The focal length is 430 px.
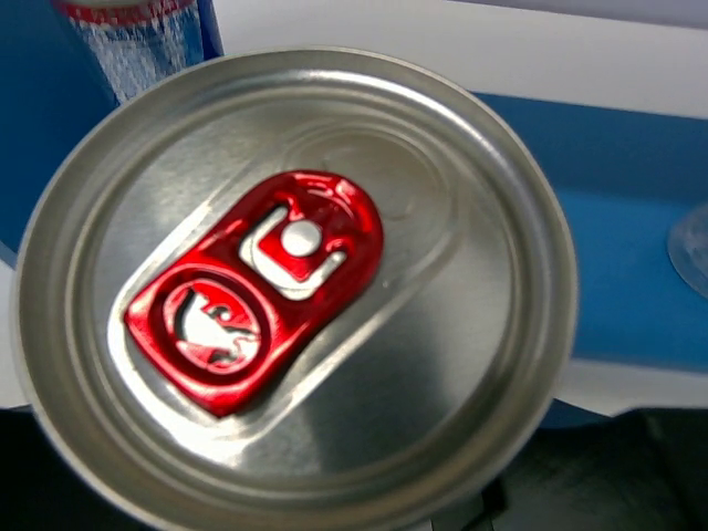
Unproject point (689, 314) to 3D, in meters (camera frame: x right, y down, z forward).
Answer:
(0.188, 0.026, 0.239)

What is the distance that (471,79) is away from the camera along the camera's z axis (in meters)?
0.345

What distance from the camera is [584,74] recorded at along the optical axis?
35.6cm

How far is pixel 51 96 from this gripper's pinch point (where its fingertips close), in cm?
18.4

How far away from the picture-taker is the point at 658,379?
0.749 ft

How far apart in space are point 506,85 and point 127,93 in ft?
0.942

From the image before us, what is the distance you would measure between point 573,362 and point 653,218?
0.118m

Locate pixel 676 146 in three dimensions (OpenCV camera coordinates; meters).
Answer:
(0.234, -0.088, 0.309)

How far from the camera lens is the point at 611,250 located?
25.9 cm

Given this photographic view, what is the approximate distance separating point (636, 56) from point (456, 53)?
0.160 meters

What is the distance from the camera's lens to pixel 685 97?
0.346 m

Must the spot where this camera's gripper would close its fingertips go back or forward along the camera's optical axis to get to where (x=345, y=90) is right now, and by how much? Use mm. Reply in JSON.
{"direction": "back", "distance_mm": 51}

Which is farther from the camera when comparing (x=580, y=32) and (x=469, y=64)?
(x=580, y=32)

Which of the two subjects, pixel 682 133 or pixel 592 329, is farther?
pixel 682 133

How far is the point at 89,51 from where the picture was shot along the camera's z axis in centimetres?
14.5

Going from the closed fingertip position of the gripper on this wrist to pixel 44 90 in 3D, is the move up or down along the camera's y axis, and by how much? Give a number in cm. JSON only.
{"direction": "up", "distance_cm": 10.3}

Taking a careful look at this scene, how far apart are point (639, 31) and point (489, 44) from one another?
15.0 cm

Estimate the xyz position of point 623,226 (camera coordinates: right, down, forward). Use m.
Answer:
(0.170, -0.026, 0.269)

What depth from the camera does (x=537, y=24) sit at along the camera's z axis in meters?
0.391

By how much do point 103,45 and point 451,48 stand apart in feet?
0.990

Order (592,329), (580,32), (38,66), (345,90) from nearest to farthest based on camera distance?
(345,90)
(38,66)
(592,329)
(580,32)

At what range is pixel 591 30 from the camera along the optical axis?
39.2 centimetres

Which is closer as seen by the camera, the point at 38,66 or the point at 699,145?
the point at 38,66

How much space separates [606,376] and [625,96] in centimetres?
24.2

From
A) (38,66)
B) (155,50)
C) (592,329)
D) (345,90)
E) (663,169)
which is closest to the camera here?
(345,90)

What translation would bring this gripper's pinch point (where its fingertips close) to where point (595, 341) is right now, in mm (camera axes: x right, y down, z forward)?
(136, 21, 79)

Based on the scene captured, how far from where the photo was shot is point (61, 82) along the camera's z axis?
214 mm
